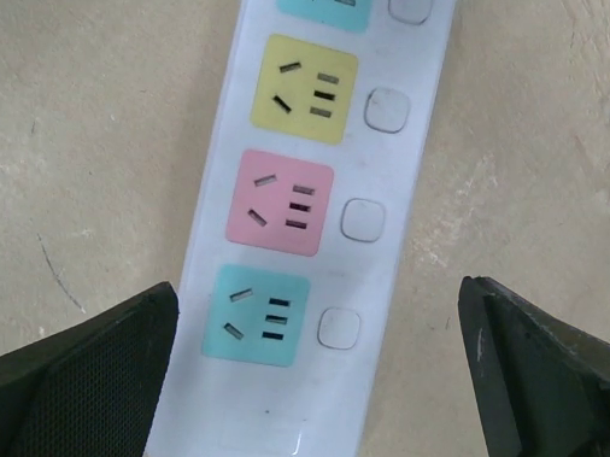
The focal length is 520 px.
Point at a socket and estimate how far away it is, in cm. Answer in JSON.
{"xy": [309, 71], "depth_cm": 18.7}
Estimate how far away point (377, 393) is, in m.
0.231
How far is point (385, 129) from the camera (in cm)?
19.5
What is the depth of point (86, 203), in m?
0.202
